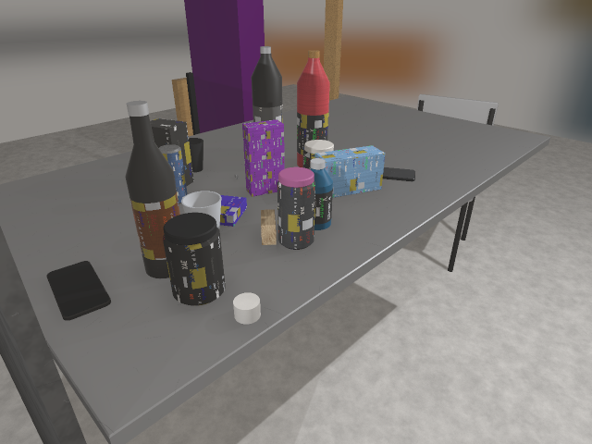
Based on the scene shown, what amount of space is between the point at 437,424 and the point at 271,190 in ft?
3.602

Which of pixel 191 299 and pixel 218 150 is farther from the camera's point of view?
pixel 218 150

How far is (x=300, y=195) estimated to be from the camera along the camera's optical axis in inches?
30.14

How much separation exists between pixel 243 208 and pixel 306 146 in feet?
0.794

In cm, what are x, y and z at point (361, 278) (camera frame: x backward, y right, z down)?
(-227.4, 35.4, 30.9)

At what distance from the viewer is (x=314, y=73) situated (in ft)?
3.552

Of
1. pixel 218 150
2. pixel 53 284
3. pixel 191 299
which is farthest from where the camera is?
pixel 218 150

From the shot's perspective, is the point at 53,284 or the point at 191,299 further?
the point at 53,284

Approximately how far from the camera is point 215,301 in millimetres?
693

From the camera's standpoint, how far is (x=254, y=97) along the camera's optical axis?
3.928ft

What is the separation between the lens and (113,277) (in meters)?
0.748

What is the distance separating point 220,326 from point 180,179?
17.88 inches

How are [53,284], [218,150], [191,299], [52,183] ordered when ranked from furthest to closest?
[218,150] → [52,183] → [53,284] → [191,299]

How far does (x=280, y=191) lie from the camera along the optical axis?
776 millimetres

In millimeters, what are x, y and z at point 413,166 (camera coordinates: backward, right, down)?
(-1214, 340, -160)

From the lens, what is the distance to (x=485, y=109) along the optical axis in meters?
2.251

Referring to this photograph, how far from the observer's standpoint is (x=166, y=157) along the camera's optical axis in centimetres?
94.1

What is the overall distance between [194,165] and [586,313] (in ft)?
6.557

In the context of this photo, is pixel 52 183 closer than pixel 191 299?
No

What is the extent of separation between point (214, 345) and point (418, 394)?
4.195 ft

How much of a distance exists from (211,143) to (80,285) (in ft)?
2.552

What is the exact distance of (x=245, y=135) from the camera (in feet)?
3.219

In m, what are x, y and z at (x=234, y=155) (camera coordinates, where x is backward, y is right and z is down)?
(-1.295, -0.190, -0.205)
